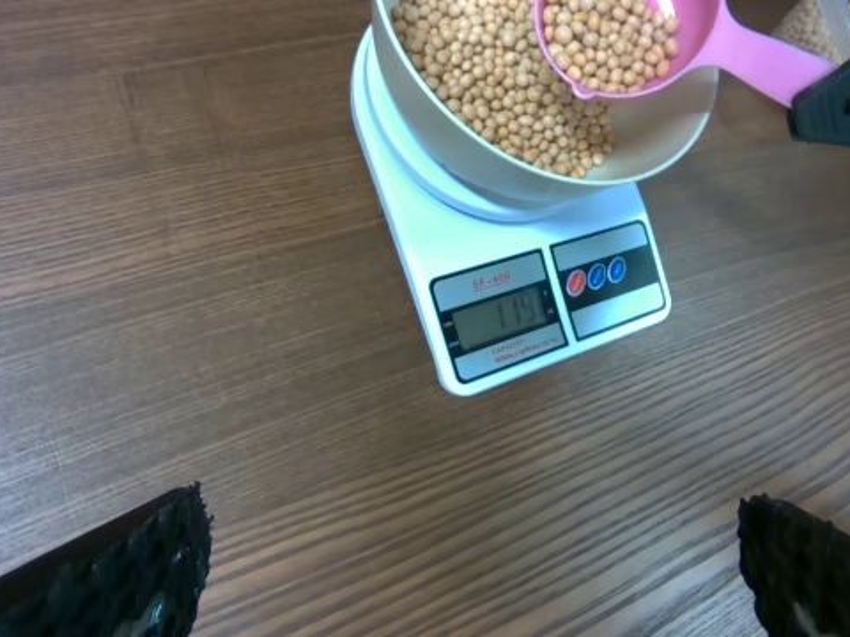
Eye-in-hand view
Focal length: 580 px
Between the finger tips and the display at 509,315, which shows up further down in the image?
In the image, the finger tips appear further down.
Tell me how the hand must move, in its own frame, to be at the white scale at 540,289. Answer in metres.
It's 0.028 m to the right, 0.049 m down and 0.215 m forward.
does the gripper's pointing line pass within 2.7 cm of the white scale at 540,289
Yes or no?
no
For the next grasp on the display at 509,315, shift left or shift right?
Right, no doubt.
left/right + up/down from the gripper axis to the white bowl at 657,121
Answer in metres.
The in-plane displacement from the gripper axis to the white bowl at 657,121 amounts to 0.084 m to the right and 0.035 m up.
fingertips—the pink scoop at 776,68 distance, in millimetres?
That's about 209 mm.
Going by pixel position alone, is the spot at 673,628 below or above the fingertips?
In the picture, the spot at 673,628 is below the fingertips.
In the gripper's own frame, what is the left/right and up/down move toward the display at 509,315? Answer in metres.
The alignment correction needed for the display at 509,315 in the end effector's frame is 0.010 m to the right and 0.059 m down.
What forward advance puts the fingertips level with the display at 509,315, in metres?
Roughly 0.202 m.
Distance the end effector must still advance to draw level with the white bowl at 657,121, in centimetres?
It's 23.1 cm.
